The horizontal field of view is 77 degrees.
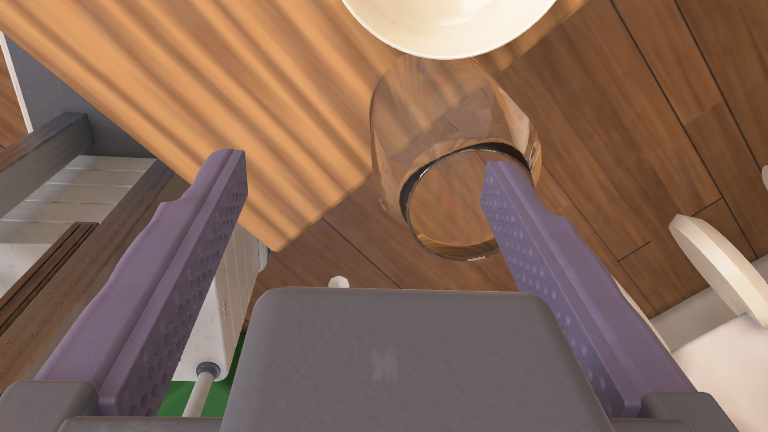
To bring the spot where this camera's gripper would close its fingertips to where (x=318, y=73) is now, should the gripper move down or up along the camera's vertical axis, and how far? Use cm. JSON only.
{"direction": "up", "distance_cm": 16.0}

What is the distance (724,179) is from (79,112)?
74.62 inches

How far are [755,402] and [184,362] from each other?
108.2 cm

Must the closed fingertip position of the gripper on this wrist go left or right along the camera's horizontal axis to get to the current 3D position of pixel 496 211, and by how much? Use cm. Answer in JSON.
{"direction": "right", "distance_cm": 4.1}

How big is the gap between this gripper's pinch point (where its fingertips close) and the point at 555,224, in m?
0.066

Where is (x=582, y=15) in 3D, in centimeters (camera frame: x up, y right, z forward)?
(54.1, 53.6, 131.4)

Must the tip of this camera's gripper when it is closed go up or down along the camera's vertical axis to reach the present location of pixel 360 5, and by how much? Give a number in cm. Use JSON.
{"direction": "up", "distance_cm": 20.4}

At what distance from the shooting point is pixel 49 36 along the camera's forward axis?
56.0cm

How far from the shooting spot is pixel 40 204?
1006 millimetres

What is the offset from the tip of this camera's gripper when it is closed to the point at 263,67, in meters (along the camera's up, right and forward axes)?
(0.166, -0.140, 0.420)

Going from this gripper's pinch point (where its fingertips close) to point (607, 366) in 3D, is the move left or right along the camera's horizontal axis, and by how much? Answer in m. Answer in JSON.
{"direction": "right", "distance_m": 0.046}

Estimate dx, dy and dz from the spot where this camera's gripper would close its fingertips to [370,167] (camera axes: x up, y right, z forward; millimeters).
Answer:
(53, -12, 493)

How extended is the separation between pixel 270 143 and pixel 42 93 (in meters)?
0.846

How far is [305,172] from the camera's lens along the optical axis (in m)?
0.661

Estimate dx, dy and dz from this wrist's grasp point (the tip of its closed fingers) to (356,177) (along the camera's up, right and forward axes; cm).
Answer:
(3.9, -3.2, 50.0)

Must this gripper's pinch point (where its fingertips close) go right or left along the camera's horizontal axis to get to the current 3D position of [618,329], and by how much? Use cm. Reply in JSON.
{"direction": "right", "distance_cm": 5.2}

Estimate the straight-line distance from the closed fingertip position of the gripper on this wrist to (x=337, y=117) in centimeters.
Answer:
47.2

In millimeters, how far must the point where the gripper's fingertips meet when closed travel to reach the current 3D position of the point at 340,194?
515

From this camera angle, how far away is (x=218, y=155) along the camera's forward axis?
153 mm

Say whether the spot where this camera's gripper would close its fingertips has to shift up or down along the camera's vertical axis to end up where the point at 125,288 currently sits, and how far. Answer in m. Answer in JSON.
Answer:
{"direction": "down", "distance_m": 0.028}
